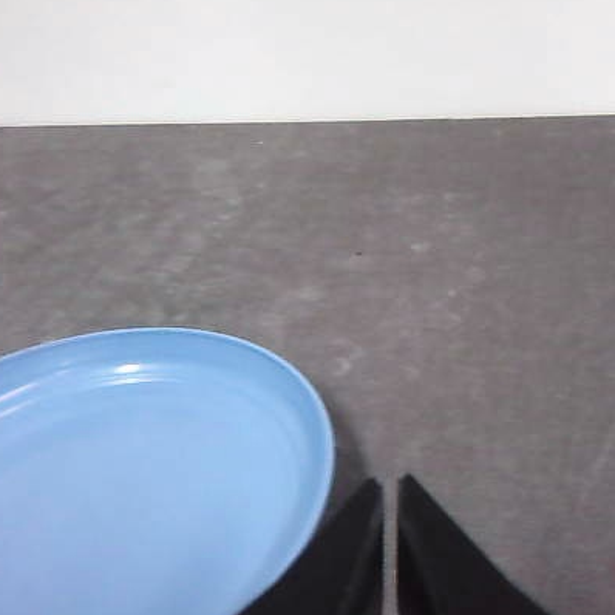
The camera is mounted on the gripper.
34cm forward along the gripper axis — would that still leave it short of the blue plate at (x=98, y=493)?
No
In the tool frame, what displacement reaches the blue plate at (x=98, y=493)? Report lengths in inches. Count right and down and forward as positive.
[-4.7, 3.7, 5.5]
